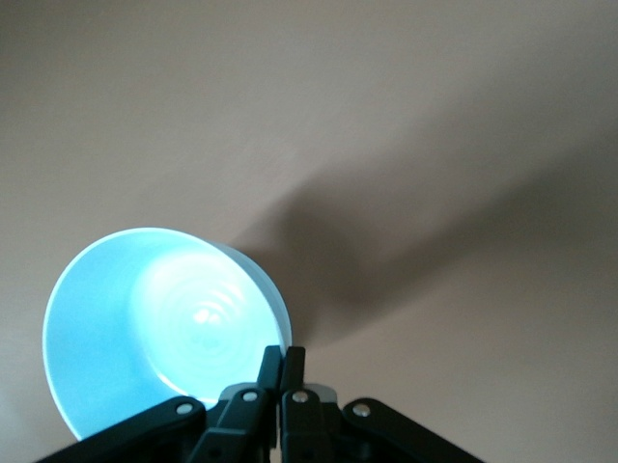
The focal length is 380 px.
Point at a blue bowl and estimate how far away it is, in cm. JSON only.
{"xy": [159, 313], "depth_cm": 21.0}
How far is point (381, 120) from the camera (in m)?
0.262
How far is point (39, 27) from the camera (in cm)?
30.6
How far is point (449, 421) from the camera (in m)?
0.308
